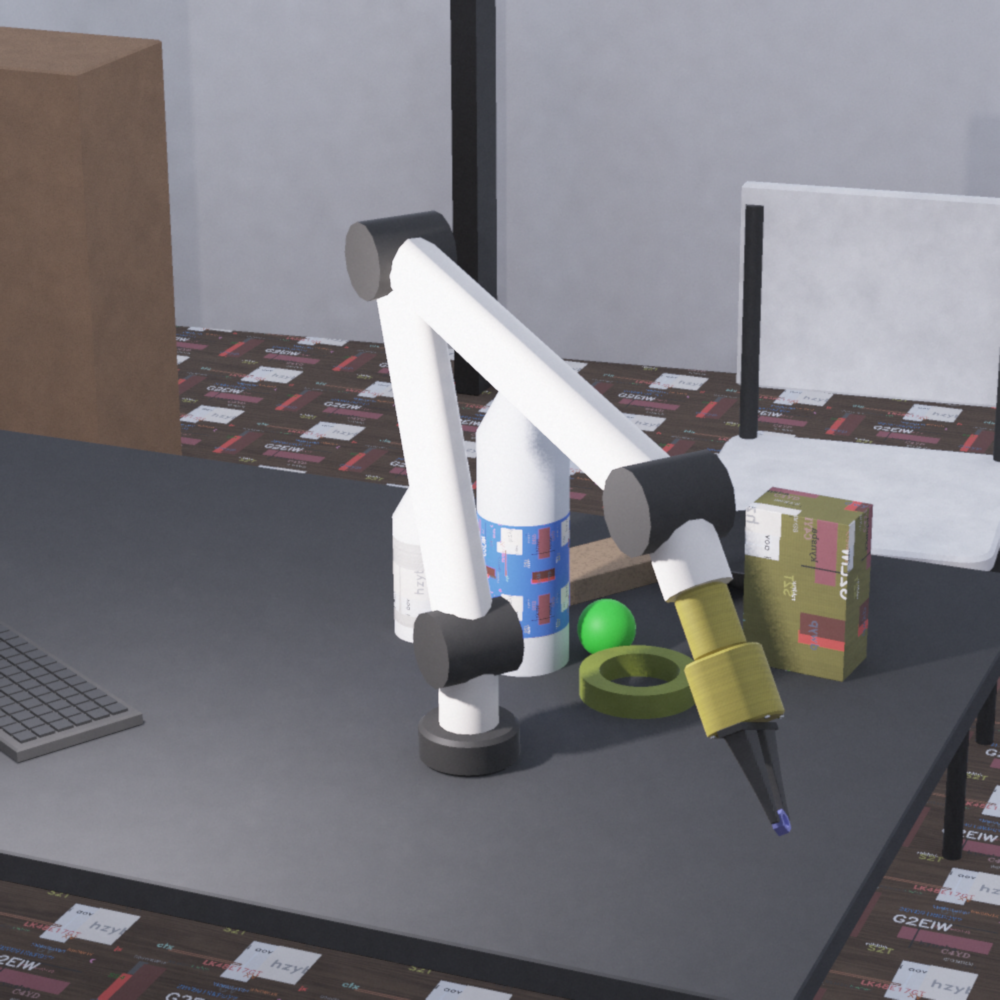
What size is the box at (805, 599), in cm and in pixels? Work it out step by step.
True span: about 17.3 cm
Opposite edges: (802, 673), (810, 493)
Span in the image = sqrt((810 - 802)^2 + (673 - 493)^2) = 180 px
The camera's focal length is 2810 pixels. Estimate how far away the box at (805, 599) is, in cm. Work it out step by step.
Depth = focal length * true span / span in the image = 2810 * 17.3 / 180 = 270.1 cm
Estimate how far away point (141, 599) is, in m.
2.870
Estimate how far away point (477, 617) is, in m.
2.466
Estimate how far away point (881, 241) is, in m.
4.070
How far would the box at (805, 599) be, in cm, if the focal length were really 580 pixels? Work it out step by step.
Depth = focal length * true span / span in the image = 580 * 17.3 / 180 = 55.7 cm
